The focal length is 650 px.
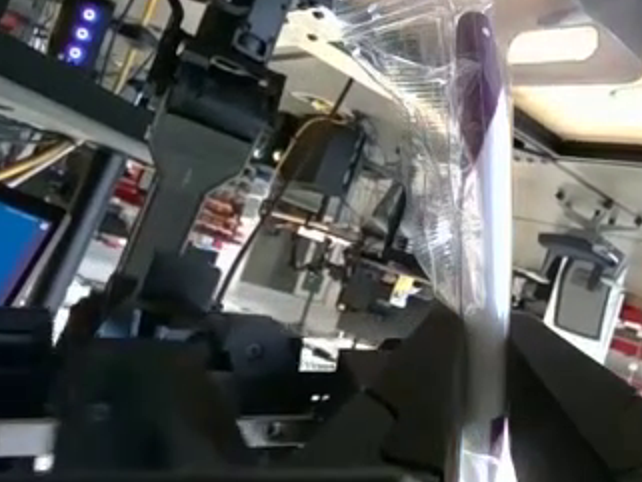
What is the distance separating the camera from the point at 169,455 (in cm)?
16.2

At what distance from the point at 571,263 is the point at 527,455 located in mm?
4929

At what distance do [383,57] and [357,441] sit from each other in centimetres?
7.4

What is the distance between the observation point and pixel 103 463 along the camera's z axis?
171 mm

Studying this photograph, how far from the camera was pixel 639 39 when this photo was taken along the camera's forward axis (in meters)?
0.25

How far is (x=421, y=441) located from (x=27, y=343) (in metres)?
0.16

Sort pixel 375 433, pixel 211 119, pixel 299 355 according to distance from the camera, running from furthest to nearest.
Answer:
pixel 211 119 → pixel 299 355 → pixel 375 433

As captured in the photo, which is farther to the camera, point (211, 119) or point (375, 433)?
point (211, 119)

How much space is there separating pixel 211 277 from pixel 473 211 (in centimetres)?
24.7

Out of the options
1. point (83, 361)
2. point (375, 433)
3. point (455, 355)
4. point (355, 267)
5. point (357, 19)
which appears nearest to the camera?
point (375, 433)

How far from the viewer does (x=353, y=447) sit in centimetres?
6.3

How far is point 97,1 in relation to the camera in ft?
12.14

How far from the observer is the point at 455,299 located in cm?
10.8

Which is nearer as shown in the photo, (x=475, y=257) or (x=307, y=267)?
(x=475, y=257)

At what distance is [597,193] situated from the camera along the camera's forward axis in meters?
4.16

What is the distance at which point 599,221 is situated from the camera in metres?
4.55

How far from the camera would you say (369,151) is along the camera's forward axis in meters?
4.57

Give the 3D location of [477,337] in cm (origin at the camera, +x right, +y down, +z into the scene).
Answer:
(2.4, 1.5, 9.8)

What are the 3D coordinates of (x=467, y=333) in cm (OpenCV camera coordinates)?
(2.2, 1.4, 9.6)

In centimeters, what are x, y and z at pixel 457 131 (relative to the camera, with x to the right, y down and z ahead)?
(2.2, -1.8, 10.1)

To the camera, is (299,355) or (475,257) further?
(299,355)

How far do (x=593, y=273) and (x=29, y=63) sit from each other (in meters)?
4.53
